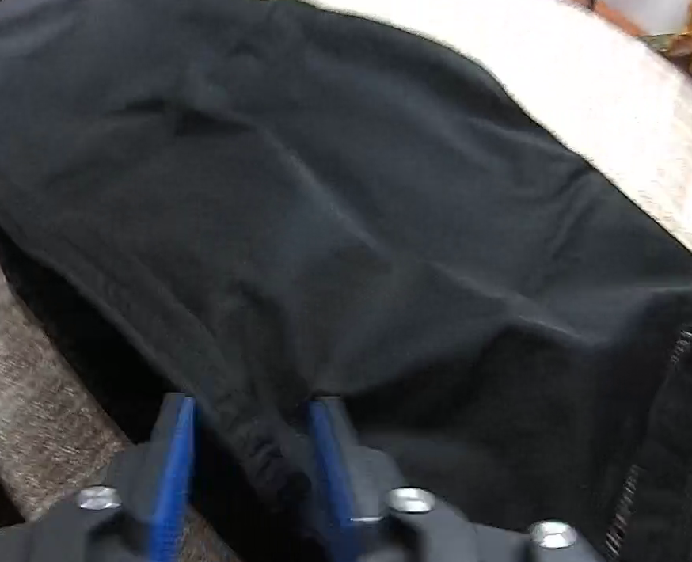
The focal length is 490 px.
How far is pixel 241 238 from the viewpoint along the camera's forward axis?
172mm

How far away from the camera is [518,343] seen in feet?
0.507

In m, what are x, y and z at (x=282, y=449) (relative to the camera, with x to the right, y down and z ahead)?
(-0.016, 0.045, 0.125)

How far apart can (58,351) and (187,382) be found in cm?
6.3

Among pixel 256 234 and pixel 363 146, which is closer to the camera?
pixel 256 234

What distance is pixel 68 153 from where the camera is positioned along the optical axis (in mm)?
189

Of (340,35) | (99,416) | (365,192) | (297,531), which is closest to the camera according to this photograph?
(297,531)

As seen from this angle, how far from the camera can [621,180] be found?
25.9 centimetres

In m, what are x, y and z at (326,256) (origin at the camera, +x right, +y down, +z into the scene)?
(-0.007, -0.008, 0.171)

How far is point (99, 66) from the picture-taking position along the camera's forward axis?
223 millimetres

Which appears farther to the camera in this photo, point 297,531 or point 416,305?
point 416,305

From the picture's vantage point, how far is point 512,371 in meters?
0.152

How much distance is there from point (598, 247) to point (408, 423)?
0.119m

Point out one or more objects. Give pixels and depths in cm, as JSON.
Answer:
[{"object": "black pants", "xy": [279, 172], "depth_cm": 19.3}]

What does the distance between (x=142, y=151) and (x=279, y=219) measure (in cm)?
7.3

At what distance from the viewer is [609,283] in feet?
0.606

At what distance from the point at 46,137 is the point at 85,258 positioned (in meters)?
0.087

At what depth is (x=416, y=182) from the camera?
20.3 centimetres
